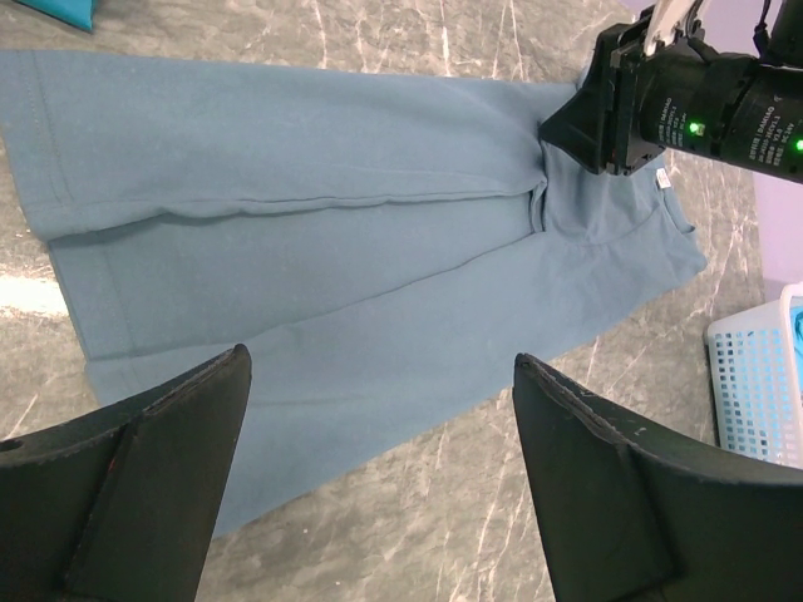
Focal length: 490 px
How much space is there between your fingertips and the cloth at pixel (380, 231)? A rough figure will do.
0.24 metres
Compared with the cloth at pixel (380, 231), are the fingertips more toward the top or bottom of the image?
bottom
